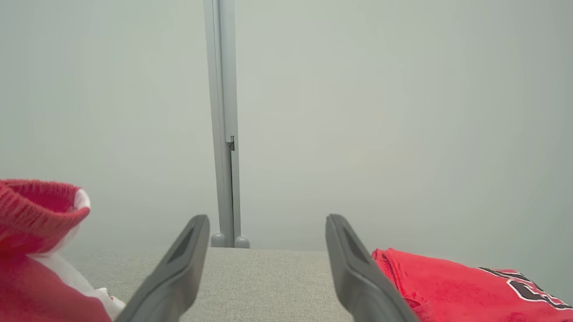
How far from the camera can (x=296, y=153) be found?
2.272ft

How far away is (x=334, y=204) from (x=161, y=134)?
1.512 feet

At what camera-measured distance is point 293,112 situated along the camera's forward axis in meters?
0.673

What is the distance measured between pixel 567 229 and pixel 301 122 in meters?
0.682

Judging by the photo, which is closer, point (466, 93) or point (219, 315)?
point (219, 315)

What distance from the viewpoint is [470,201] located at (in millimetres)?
704

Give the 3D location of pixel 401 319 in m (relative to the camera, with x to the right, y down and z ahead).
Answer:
(0.026, 0.035, 0.062)

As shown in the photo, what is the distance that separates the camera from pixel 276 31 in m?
0.642

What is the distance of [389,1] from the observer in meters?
0.626

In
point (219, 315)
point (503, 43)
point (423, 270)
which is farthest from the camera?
point (503, 43)

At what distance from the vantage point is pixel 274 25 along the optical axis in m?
0.639

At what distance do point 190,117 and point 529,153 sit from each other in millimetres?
770

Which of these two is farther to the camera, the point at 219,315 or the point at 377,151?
the point at 377,151

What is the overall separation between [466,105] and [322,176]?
0.337 meters

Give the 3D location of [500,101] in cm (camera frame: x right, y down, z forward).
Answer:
(44.7, -12.3, 65.4)

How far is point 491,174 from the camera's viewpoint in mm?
686

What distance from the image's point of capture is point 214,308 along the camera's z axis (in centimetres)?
28.9

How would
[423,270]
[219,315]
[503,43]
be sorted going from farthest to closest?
[503,43], [423,270], [219,315]

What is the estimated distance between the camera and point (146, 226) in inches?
29.77

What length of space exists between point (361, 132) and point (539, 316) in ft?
1.542

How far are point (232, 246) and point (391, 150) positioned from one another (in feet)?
1.547

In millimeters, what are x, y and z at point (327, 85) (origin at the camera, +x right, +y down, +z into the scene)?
(86, -161, 661)

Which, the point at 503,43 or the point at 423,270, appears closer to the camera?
the point at 423,270
